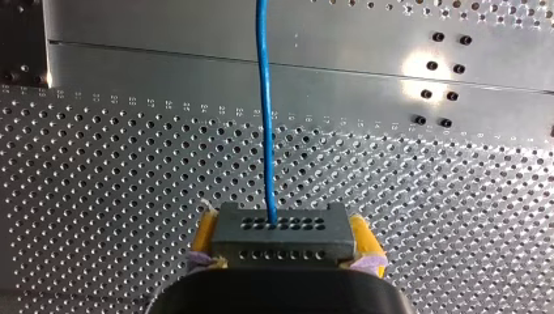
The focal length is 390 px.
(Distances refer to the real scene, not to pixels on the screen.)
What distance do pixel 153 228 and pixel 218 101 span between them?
0.597ft

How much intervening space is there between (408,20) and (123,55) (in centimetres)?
30.8

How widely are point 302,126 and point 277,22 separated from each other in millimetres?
115

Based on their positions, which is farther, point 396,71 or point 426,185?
point 426,185

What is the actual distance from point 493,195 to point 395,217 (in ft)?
0.397

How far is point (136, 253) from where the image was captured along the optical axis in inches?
19.89

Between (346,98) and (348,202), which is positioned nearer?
(346,98)

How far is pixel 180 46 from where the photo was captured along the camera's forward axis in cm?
42.6

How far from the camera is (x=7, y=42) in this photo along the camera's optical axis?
419mm

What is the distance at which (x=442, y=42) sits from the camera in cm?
42.7

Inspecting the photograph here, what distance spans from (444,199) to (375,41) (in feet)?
0.693

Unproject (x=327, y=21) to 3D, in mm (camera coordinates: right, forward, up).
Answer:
(52, 419, 156)

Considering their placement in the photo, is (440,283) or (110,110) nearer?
(110,110)

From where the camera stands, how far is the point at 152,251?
1.657ft

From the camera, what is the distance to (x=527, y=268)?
51.8cm

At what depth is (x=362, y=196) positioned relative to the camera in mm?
484

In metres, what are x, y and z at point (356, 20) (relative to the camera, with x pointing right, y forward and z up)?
(0.082, 0.419, 0.157)

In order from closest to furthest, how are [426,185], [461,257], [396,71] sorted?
[396,71] → [426,185] → [461,257]

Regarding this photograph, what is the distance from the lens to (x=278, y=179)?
47.6cm

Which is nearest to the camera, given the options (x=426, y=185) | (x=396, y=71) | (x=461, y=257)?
(x=396, y=71)

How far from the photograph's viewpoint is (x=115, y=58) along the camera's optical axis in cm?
43.0

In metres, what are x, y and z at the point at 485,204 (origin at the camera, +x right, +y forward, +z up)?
(0.256, 0.489, -0.045)

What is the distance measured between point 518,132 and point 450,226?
0.136 meters
